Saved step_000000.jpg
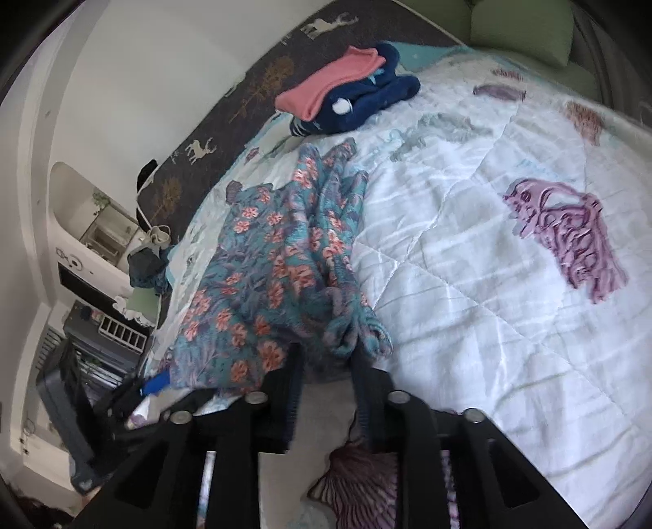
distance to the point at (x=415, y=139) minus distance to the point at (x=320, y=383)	7.7 cm
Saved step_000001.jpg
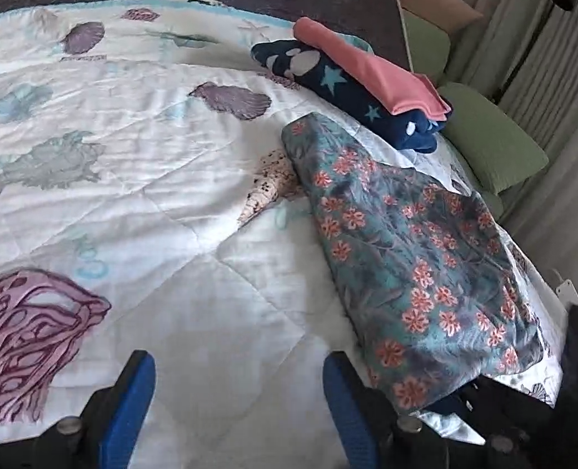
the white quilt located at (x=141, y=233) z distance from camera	22.1 cm
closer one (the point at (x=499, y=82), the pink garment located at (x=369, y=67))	The pink garment located at (x=369, y=67)
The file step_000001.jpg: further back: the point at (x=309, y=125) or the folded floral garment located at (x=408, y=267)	The point at (x=309, y=125)
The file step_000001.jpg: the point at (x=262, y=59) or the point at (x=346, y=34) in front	The point at (x=262, y=59)
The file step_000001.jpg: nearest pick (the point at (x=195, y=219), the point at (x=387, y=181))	The point at (x=195, y=219)
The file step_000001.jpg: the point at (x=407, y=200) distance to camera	36.3 cm
